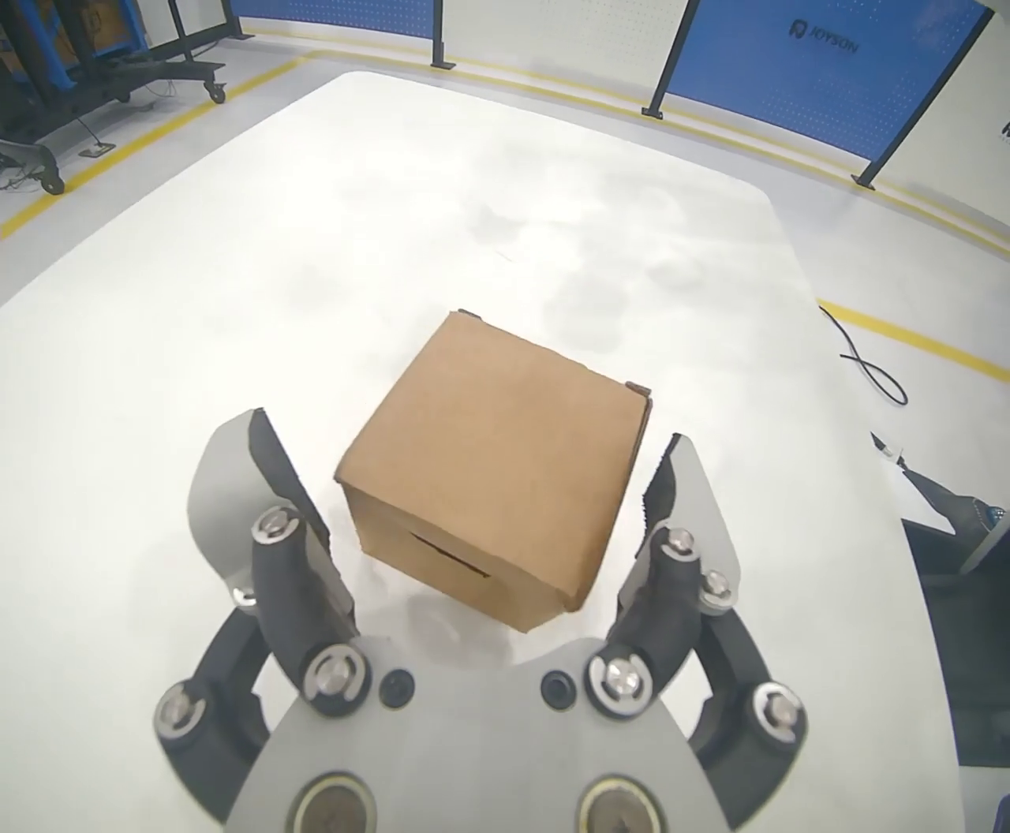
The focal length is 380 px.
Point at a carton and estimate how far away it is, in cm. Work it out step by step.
Location: (499, 456)
Opposite edges: (370, 418), (614, 524)
Apparent size = sqrt((614 - 370)**2 + (524 - 418)**2) = 266 px
Real size ~ 7.5 cm
Depth = focal length * real size / apparent size = 380 * 7.5 / 266 = 10.7 cm
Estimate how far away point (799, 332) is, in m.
0.319
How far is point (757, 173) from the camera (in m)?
2.045
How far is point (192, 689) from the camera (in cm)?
6.4
